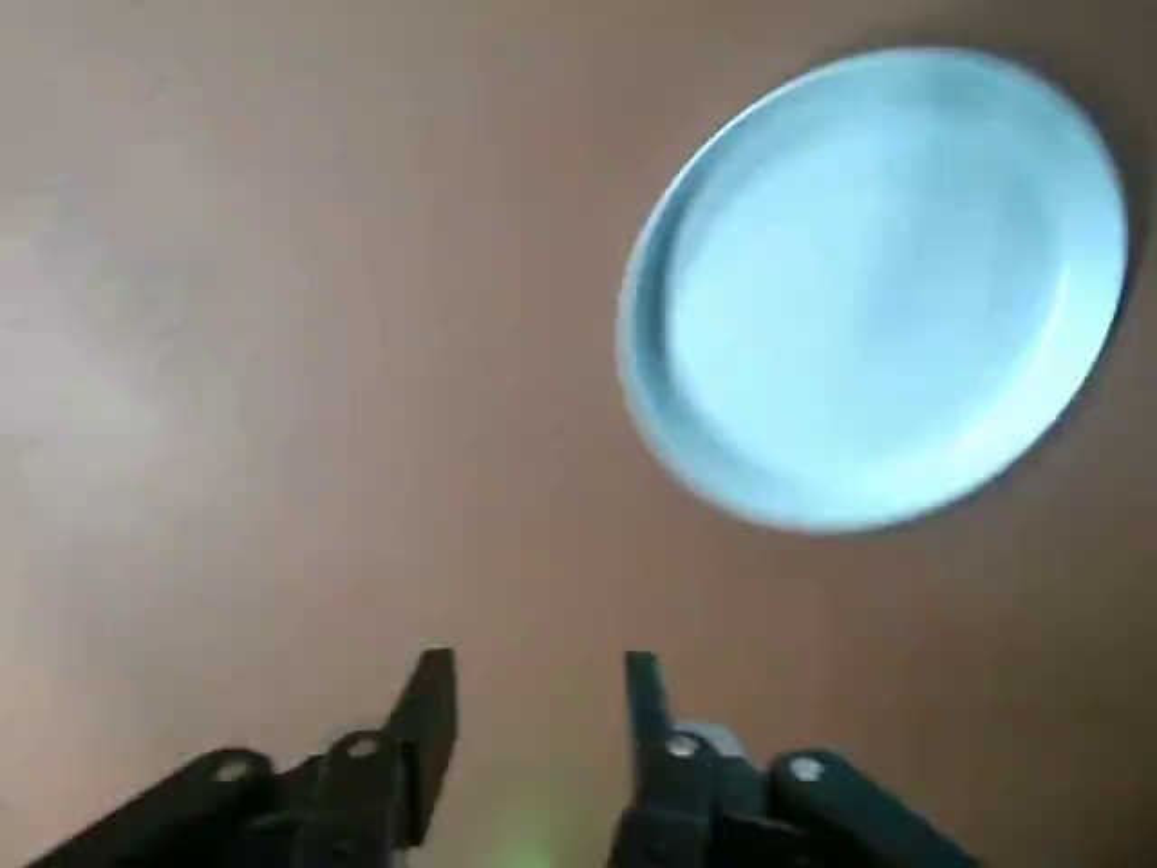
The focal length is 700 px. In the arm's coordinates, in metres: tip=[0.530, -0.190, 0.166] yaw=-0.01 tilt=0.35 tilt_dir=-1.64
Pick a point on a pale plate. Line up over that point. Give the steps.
Pale plate: at (874, 288)
Spot straight below the gripper: (570, 390)
Error right in the image ≈ 0.122 m
Error up in the image ≈ 0.045 m
Image right, in the arm's axes = (cos(yaw), sin(yaw)) = (cos(-0.01), sin(-0.01)) = (1.000, -0.010)
Image up, in the arm's axes = (-sin(yaw), cos(yaw)) = (0.010, 1.000)
Move = error right × image right + error up × image up = 0.122 × (1.000, -0.010) + 0.045 × (0.010, 1.000) = (0.122, 0.044) m
Target = tip + move = (0.530, -0.190) + (0.122, 0.044) = (0.652, -0.146) m
Length of the move = √(0.122² + 0.044²) = 0.130 m
Lined up to begin with (within 0.02 m)? 0.130 ≥ 0.02, so no
